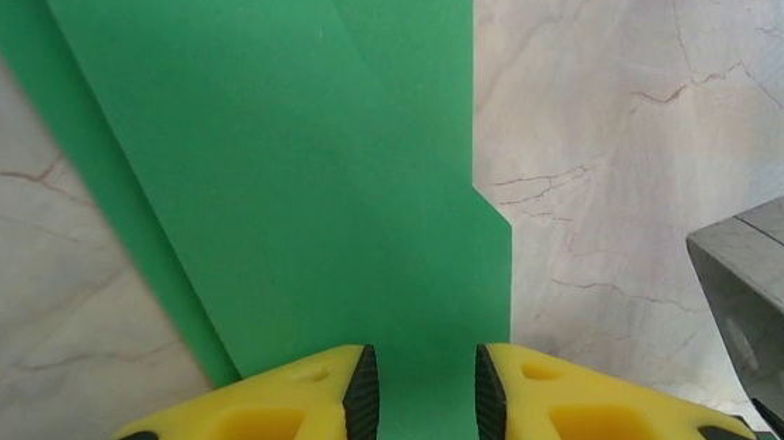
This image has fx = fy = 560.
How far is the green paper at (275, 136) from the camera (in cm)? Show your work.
Real size: about 3.8 cm
Opposite edges: (152, 202), (379, 82)
Apparent size = sqrt((379 - 152)^2 + (202 - 82)^2) = 257 px
Distance from the camera = focal length * real size / apparent size = 560 * 3.8 / 257 = 8.3 cm
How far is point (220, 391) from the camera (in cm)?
7.2
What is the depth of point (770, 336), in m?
0.088
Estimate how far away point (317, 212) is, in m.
0.084
